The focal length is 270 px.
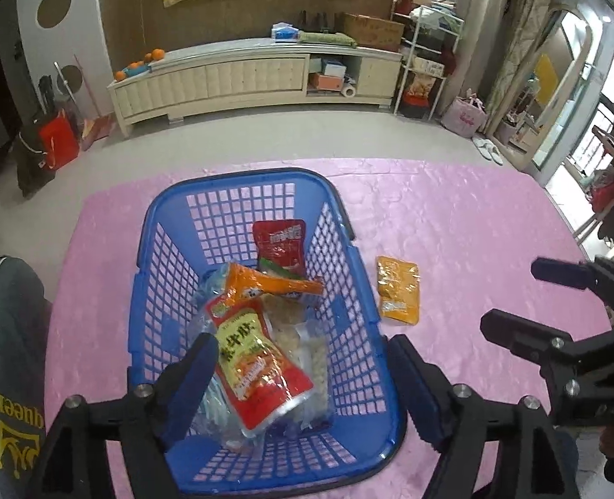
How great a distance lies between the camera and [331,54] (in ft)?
4.189

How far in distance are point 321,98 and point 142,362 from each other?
5.427 ft

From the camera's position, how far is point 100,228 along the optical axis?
35.6 centimetres

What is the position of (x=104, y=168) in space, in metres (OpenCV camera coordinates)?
(-1.110, -0.464, 1.113)

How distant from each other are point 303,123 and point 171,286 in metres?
1.362

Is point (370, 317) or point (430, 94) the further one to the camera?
point (430, 94)

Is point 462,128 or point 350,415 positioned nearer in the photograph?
point 350,415

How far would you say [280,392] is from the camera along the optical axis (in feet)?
0.570

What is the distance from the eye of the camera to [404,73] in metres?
1.326

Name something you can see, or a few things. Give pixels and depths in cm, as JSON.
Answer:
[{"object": "orange bar", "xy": [273, 282], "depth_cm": 24.0}, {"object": "blue plastic basket", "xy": [146, 277], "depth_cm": 18.6}, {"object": "red pouch", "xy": [282, 244], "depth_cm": 29.2}, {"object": "long cream cabinet", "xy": [253, 80], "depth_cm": 126.5}]

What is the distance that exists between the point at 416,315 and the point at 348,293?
15.1 centimetres

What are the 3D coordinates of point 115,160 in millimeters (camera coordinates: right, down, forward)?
(-1058, -517, 1154)

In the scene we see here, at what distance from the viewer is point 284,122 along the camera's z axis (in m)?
1.377

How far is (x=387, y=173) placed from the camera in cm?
47.5

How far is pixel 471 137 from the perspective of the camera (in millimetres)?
1571

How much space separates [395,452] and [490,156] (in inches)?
77.39

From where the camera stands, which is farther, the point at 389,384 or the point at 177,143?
the point at 177,143

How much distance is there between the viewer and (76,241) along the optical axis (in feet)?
1.104
